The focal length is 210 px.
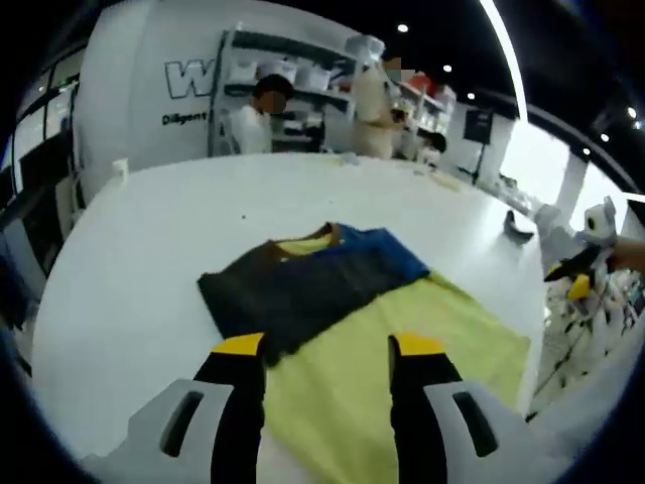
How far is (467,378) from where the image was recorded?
11.0 centimetres

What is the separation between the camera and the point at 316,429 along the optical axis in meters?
0.089

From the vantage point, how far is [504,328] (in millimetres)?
138

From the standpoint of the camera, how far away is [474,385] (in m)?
0.050

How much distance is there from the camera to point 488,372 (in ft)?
0.359

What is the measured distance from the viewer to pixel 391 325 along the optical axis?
0.149 meters

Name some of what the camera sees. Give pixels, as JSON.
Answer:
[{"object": "white table", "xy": [131, 252]}]
